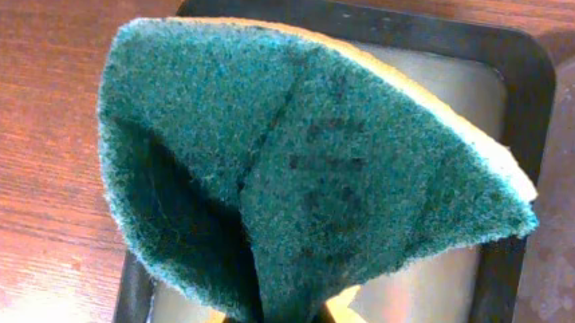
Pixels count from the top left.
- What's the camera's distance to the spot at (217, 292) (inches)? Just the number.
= 2.8
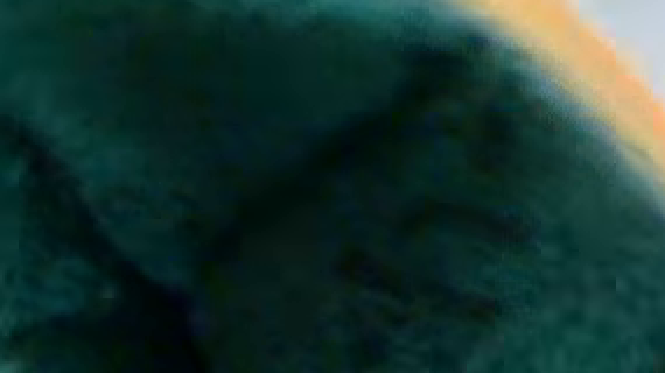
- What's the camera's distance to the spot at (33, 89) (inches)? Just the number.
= 3.4
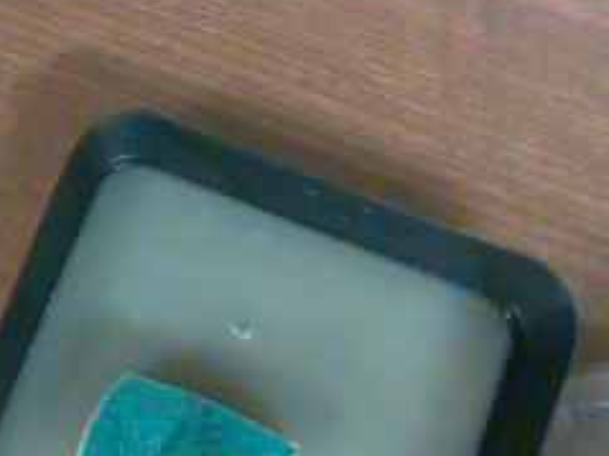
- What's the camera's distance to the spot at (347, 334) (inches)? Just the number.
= 12.9
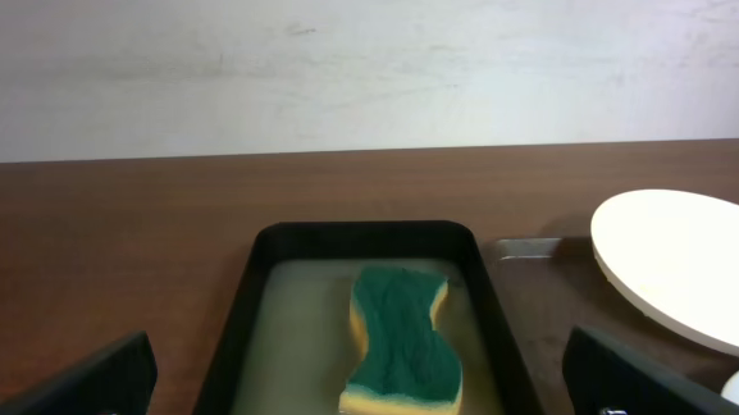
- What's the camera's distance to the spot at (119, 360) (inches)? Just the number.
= 3.2
